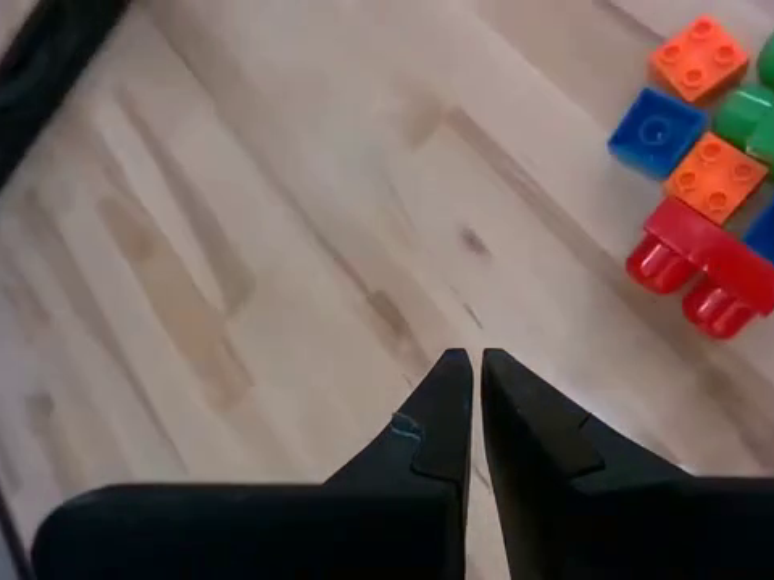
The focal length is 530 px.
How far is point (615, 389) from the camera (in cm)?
26.2
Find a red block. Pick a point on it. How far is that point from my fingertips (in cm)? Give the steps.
Where the fingertips would meet: pixel (485, 375), depth ≈ 10.9 cm
Red block: pixel (686, 247), depth ≈ 22.7 cm
Forward = object depth − fingertip depth = 22.7 − 10.9 = 11.8 cm
Right of the fingertips ≈ 9.9 cm
Down from the fingertips ≈ -3.5 cm
Distance = √(forward² + right² + down²) = √(11.8² + 9.9² + (-3.5)²) = 15.8 cm
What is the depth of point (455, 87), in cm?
31.2
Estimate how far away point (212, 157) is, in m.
0.39
